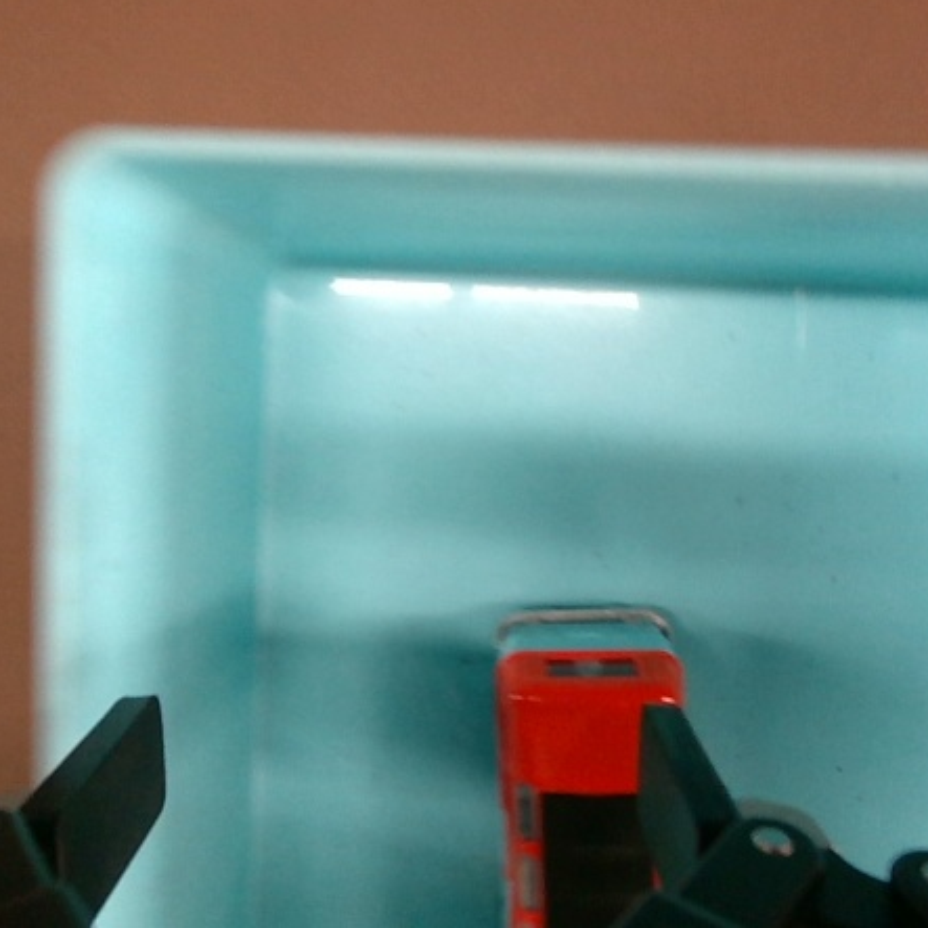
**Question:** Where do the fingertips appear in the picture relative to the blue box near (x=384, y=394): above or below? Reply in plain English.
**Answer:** The fingertips appear below the blue box near (x=384, y=394) in the picture.

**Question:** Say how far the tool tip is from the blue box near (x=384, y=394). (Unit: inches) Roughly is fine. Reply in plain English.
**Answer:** Something like 4 in.

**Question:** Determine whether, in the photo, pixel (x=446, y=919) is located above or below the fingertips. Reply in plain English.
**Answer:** Pixel (x=446, y=919) appears below the fingertips in the photo.

